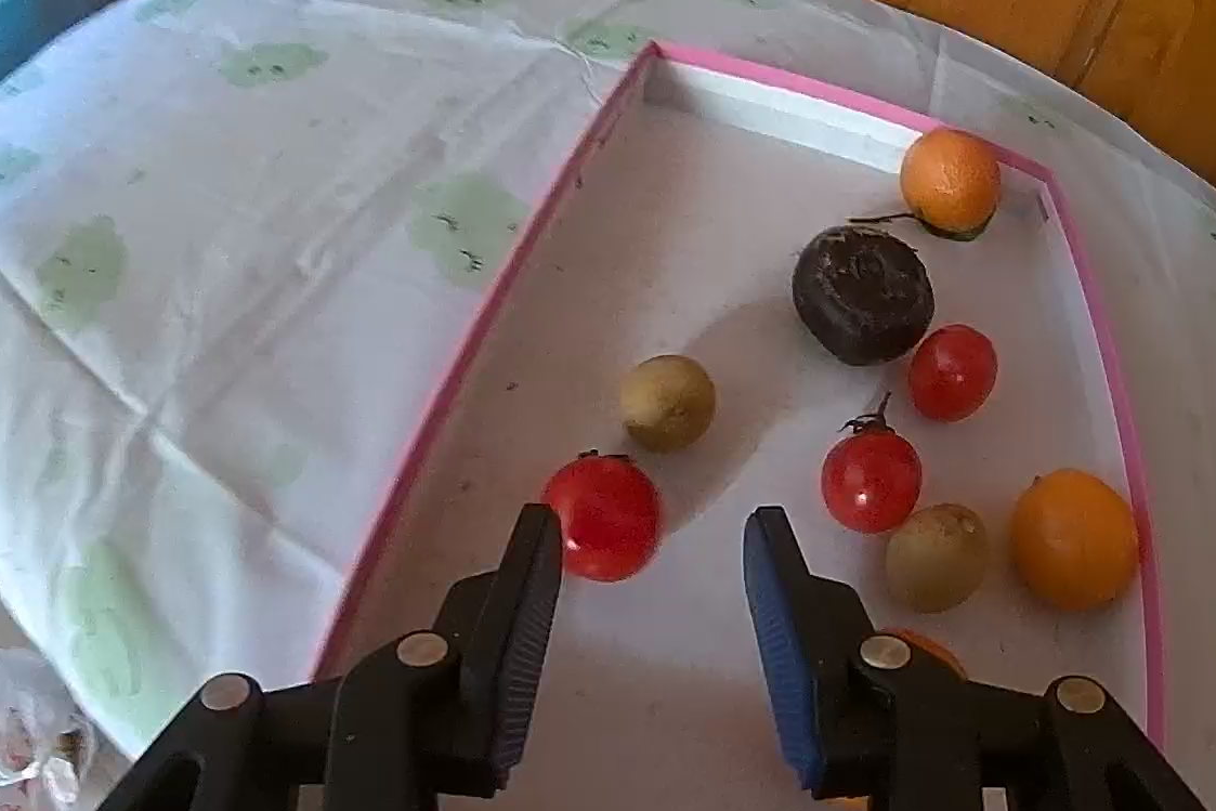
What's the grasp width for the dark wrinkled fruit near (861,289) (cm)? ~4 centimeters
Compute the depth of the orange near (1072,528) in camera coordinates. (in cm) ~14 centimeters
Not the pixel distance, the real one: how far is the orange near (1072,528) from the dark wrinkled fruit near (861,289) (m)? ~0.09 meters
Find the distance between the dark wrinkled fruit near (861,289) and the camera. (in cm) ~19 centimeters
